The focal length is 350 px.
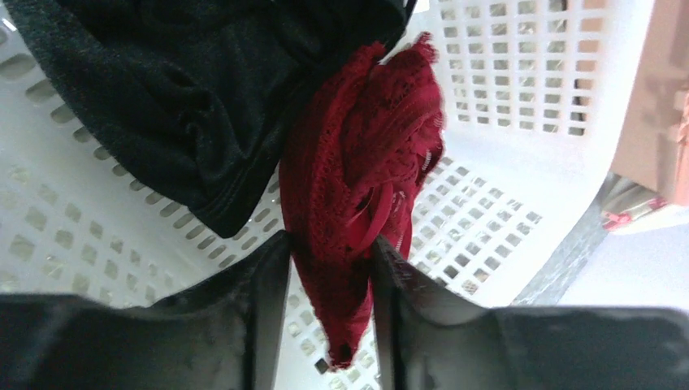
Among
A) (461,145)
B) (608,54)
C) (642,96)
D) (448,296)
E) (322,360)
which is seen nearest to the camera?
(448,296)

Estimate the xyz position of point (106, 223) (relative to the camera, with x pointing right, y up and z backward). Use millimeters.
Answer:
(-106, -12, -156)

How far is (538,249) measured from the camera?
211 millimetres

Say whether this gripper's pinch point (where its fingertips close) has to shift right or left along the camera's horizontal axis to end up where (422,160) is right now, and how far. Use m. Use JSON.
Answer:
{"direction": "right", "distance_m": 0.035}

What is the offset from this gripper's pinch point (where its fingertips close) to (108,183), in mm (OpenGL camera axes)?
(-95, 23, 0)

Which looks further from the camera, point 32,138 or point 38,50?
point 32,138

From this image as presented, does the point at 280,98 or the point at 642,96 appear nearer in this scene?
the point at 280,98

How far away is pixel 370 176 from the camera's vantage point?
11.7 cm

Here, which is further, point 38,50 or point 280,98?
point 280,98

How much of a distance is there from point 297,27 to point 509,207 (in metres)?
0.17

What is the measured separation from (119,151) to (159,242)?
8.5 cm

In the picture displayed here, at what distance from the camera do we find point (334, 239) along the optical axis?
12.0 cm

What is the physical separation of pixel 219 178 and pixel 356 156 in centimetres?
4.5

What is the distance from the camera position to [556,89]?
7.50 inches

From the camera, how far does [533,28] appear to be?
0.18m

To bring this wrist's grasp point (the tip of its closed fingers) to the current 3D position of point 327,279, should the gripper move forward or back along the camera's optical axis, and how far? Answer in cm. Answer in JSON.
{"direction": "back", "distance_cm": 2.6}

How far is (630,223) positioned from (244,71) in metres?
0.54

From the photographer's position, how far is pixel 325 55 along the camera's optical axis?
14.9 centimetres

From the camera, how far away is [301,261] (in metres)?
0.13

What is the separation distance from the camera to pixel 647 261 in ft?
2.44

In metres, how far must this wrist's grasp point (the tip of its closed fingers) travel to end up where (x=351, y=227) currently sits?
0.03

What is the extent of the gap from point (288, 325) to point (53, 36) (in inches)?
6.90

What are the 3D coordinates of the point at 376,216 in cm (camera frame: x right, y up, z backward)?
(1.2, -0.7, -12.3)

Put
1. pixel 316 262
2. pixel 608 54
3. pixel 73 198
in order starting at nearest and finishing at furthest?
1. pixel 316 262
2. pixel 73 198
3. pixel 608 54

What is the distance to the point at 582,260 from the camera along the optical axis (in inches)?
28.73

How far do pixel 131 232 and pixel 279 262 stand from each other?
0.09 metres

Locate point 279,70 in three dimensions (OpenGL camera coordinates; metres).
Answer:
(-0.026, 0.050, -0.139)
